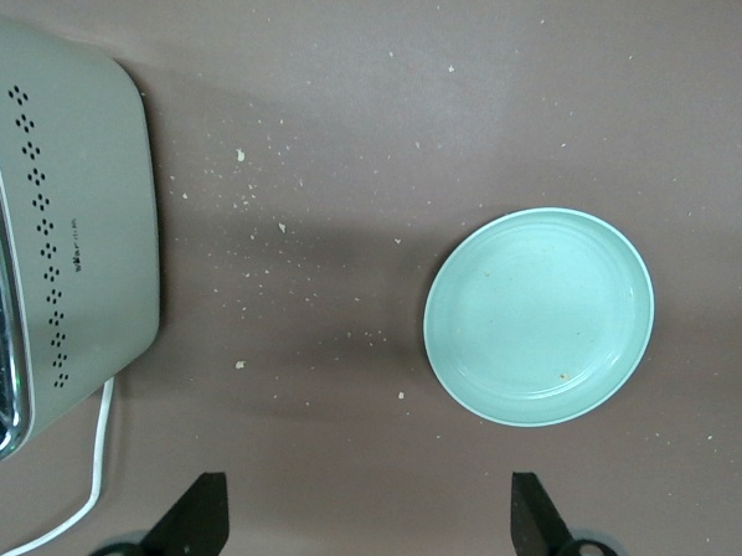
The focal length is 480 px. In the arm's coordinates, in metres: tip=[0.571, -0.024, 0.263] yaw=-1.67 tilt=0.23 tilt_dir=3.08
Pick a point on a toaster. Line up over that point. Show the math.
Toaster: at (76, 245)
Spot straight below the gripper: (386, 275)
Error right in the picture ≈ -0.181 m
Error up in the picture ≈ 0.057 m
Picture right, in the arm's axes = (cos(yaw), sin(yaw)) = (cos(-1.67), sin(-1.67)) = (-0.099, -0.995)
Picture up, in the arm's axes = (-sin(yaw), cos(yaw)) = (0.995, -0.099)
Move = error right * picture right + error up * picture up = -0.181 * (-0.099, -0.995) + 0.057 * (0.995, -0.099) = (0.075, 0.174) m
Target = tip + move = (0.571, -0.024) + (0.075, 0.174) = (0.646, 0.150) m
Length of the move = sqrt(0.075^2 + 0.174^2) = 0.189 m
Lined up before the move (within 0.02 m)? 0.189 >= 0.02, so no
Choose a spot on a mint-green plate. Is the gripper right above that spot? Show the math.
Mint-green plate: at (540, 313)
Spot straight below the gripper: (386, 275)
Error right in the picture ≈ 0.137 m
Error up in the picture ≈ -0.037 m
Picture right, in the arm's axes = (cos(yaw), sin(yaw)) = (cos(-1.67), sin(-1.67)) = (-0.099, -0.995)
Picture up, in the arm's axes = (-sin(yaw), cos(yaw)) = (0.995, -0.099)
Move = error right * picture right + error up * picture up = 0.137 * (-0.099, -0.995) + (-0.037) * (0.995, -0.099) = (-0.050, -0.133) m
Target = tip + move = (0.571, -0.024) + (-0.050, -0.133) = (0.521, -0.157) m
Length of the move = sqrt((-0.050)^2 + (-0.133)^2) = 0.142 m
Lined up (within 0.02 m)? 0.142 >= 0.02, so no
